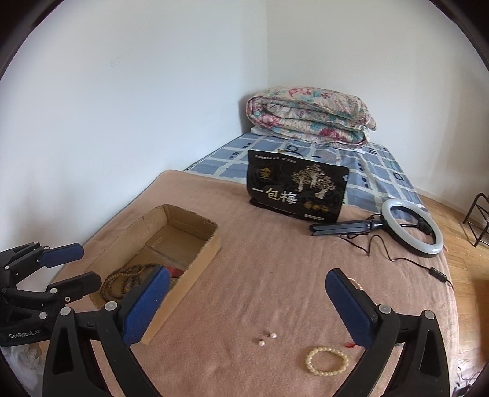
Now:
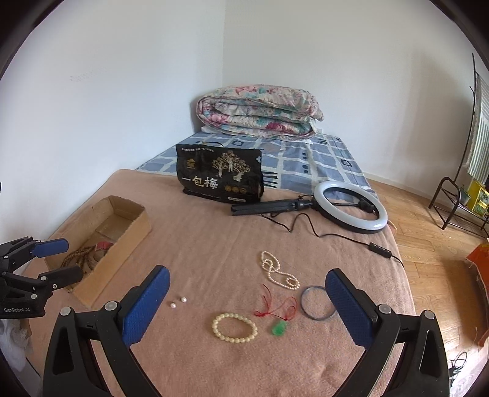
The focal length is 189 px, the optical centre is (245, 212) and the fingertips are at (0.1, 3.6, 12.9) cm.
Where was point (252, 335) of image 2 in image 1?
[344, 367]
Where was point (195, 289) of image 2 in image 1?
[284, 322]
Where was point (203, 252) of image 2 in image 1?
[288, 279]
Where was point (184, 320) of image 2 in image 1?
[274, 358]
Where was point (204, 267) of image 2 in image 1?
[292, 296]
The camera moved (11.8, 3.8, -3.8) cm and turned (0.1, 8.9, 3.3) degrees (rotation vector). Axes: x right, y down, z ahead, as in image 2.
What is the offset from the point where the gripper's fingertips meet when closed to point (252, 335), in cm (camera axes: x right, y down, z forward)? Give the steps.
Match in image 1: (344, 367)
Lens distortion: too large to triangulate
Depth ≈ 23.6 cm
Right of the camera ≈ 1.0 cm
Down from the camera ≈ 18.4 cm
From the fingertips = (right, down, depth) − fingertips = (1.0, 18.4, 23.6) − (0.1, 3.6, 12.9) = (0.9, 14.8, 10.7) cm
If I closed now, would that point be between the fingertips? no
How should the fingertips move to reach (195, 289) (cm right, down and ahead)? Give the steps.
Match in image 1: (284, 322)
Lens distortion: too large to triangulate
Depth ≈ 30.0 cm
Right of the camera ≈ -8.8 cm
Down from the camera ≈ 13.4 cm
From the fingertips = (right, down, depth) − fingertips = (-8.8, 13.4, 30.0) − (0.1, 3.6, 12.9) = (-8.9, 9.8, 17.1) cm
If I closed now, would that point be between the fingertips? no
